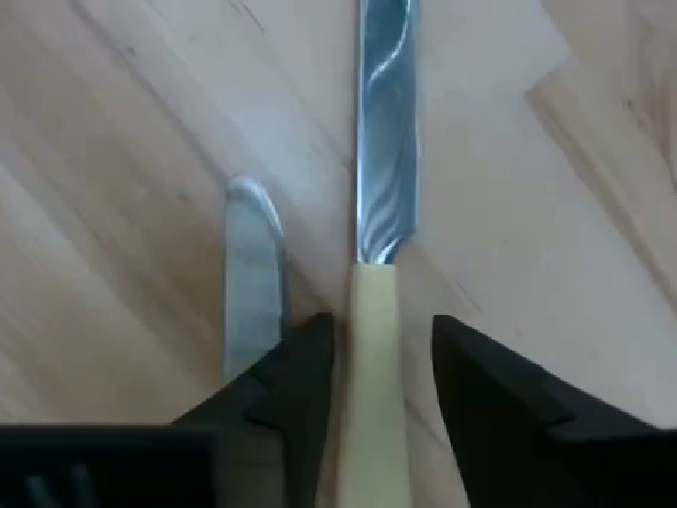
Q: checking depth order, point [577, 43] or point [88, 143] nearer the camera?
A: point [88, 143]
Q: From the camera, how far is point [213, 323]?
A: 10.0cm
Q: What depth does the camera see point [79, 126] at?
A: 9.3cm
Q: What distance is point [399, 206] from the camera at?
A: 10.8cm
